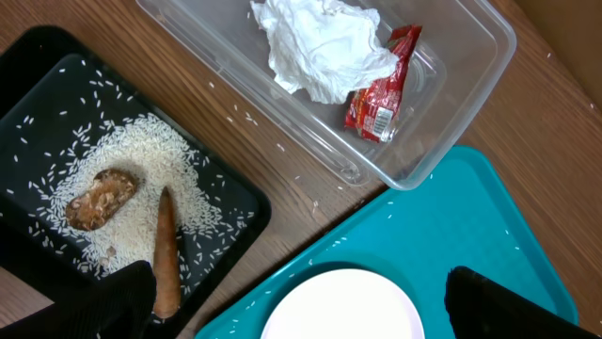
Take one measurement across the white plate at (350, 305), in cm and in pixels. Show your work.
Real span: about 15.1 cm
Opposite edges: (279, 304), (412, 304)
Span in the image = 412 - 279 = 133 px
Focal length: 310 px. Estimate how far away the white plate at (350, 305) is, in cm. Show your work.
Distance = focal length * real span / span in the image = 310 * 15.1 / 133 = 35.2 cm
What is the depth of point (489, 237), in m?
0.381
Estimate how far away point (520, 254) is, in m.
0.388
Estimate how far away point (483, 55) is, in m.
0.291
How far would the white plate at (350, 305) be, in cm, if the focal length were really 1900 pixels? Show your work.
Distance = focal length * real span / span in the image = 1900 * 15.1 / 133 = 215.7 cm
